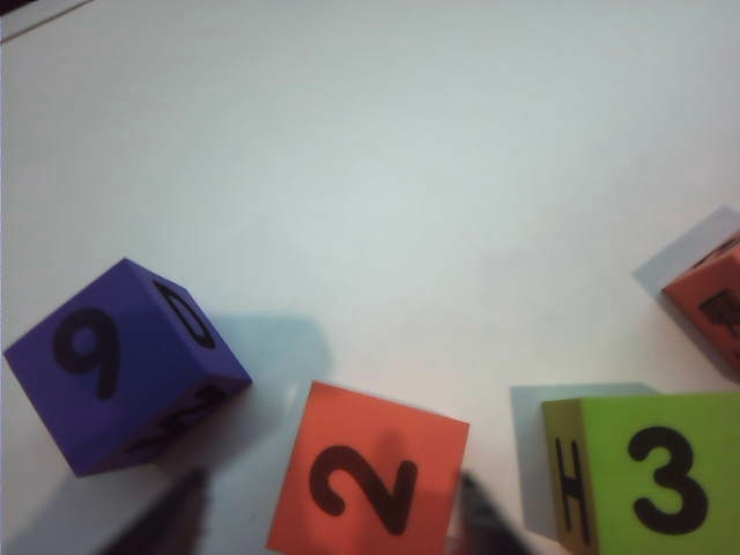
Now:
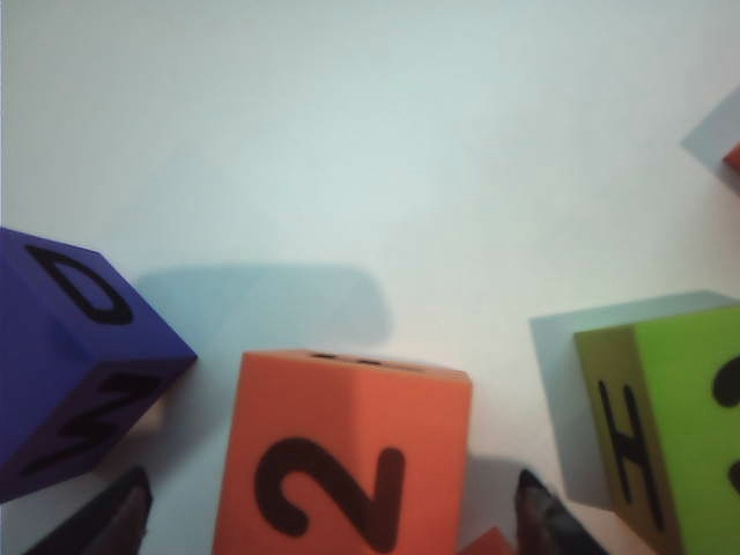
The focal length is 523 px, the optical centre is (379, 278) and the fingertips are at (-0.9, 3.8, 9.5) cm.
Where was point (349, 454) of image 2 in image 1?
[378, 462]
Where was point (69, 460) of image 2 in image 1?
[149, 449]
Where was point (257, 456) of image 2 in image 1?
[314, 455]
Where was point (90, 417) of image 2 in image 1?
[176, 417]
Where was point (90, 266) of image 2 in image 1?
[186, 301]
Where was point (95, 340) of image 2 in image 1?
[203, 358]
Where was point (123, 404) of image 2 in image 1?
[199, 409]
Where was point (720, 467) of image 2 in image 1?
[629, 502]
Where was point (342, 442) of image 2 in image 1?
[375, 453]
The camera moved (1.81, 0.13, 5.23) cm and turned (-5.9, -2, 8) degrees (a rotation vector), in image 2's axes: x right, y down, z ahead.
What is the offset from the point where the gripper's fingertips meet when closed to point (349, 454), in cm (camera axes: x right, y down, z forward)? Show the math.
In image 1: (378, 462)
Lens distortion: small
Corrected for the turn = (378, 462) rotated by (5.9, 2, -8) degrees = (417, 401)
Disparity in x = 417 - 349 = 68 px
Pixels from centre = 417 - 379 = 38 px
Depth = (focal length × move right - pixels from centre × move ahead) / disparity = (523 × 1.81 - 38 × 5.23) / 68 = (946.63 - 198.74) / 68 = 747.89 / 68 = 11.0 cm
Right of the camera = (x - centre x) × depth / focal length = (349 - 379) × 11.0 / 523 = -0.6 cm
Down from the camera = (y - centre y) × depth / focal length = (454 - 278) × 11.0 / 523 = 3.7 cm
Offset = (right, down, depth) - fingertips = (-0.6, 3.7, 11.0) - (-0.9, 3.8, 9.5) = (0.3, -0.1, 1.5) cm
Would closing now pinch that exact spot? maybe
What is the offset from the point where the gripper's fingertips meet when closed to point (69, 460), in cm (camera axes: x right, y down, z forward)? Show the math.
In image 1: (149, 449)
Lens distortion: small
Corrected for the turn = (149, 449) rotated by (5.9, 2, -8) degrees = (198, 417)
Disparity in x = 198 - 69 = 129 px
Pixels from centre = 198 - 379 = -181 px
Depth = (focal length × move right - pixels from centre × move ahead) / disparity = (523 × 1.81 - (-181) × 5.23) / 129 = (946.63 - (-946.63)) / 129 = 1893.26 / 129 = 14.7 cm
Right of the camera = (x - centre x) × depth / focal length = (69 - 379) × 14.7 / 523 = -8.7 cm
Down from the camera = (y - centre y) × depth / focal length = (460 - 278) × 14.7 / 523 = 5.1 cm
Offset = (right, down, depth) - fingertips = (-8.7, 5.1, 14.7) - (-0.9, 3.8, 9.5) = (-7.8, 1.3, 5.2) cm
Would closing now pinch that exact spot? no
